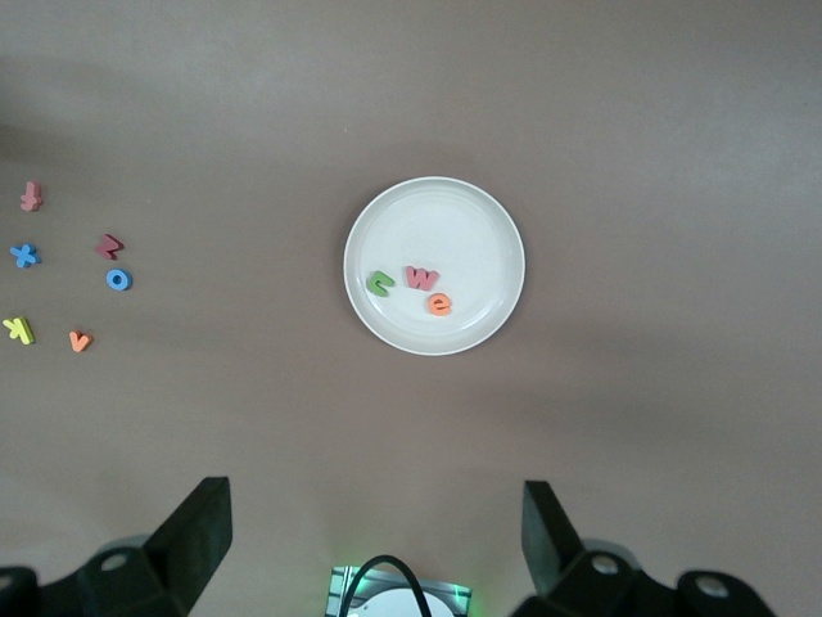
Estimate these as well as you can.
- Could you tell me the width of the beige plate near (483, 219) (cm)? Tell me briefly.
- Something like 19.8 cm.
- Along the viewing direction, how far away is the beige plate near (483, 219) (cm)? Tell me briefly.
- Maybe 53.9 cm.
